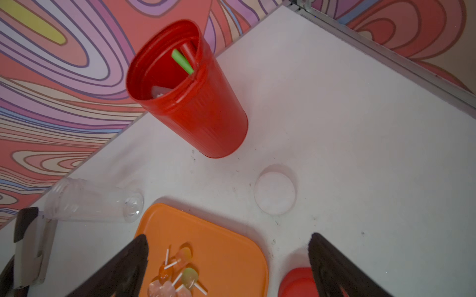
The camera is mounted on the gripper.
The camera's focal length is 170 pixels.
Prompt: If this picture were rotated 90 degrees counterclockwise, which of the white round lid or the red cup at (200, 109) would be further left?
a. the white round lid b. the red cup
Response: b.

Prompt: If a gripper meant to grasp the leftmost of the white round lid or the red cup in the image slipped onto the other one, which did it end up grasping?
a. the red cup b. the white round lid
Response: b.

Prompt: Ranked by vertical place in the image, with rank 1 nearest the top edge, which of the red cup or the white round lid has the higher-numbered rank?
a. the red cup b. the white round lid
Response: b.

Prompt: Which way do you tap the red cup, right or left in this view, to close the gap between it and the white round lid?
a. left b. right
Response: b.

